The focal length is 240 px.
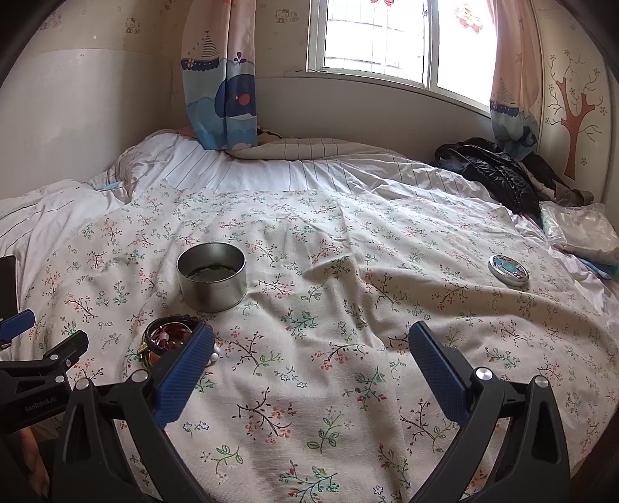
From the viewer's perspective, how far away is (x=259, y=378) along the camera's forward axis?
0.680 feet

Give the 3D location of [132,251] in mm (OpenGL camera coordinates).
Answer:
(-330, 15, -349)

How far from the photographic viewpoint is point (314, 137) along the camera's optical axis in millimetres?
1064

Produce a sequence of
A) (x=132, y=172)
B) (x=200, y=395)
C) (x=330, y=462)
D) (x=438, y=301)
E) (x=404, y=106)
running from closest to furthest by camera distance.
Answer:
(x=330, y=462) < (x=200, y=395) < (x=438, y=301) < (x=132, y=172) < (x=404, y=106)

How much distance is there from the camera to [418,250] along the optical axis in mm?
403

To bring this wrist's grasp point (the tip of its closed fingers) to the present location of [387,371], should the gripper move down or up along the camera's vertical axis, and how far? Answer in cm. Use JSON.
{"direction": "down", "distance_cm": 7.0}

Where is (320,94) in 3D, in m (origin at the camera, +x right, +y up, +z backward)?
(0.046, 0.802, -0.957)

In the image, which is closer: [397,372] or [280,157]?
[397,372]

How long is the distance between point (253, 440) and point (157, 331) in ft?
0.509

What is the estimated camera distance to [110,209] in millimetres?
423

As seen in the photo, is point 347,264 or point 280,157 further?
point 280,157

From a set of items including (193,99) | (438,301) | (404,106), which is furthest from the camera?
(404,106)

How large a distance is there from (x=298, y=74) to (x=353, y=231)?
0.997 meters

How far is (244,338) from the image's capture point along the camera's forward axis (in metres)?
0.255

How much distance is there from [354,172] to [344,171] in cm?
3.5

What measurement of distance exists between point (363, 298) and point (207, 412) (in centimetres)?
22.6

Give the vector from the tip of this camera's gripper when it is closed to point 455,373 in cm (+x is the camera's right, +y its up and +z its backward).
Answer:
(5.1, -0.4, 6.2)

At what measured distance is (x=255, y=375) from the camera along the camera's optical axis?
0.693ft

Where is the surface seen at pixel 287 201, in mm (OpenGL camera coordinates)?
(-63, 156, -620)

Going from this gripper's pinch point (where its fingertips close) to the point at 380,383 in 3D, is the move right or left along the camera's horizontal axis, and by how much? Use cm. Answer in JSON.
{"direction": "right", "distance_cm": 6.3}

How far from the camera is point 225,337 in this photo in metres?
0.258

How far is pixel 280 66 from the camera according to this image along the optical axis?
889 mm

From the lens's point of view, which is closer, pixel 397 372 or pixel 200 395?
pixel 200 395

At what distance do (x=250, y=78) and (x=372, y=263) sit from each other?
1.004 meters

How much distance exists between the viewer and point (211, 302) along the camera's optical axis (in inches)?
11.04

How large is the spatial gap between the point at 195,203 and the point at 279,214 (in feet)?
0.835

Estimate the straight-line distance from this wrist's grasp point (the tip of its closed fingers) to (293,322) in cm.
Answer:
17.2
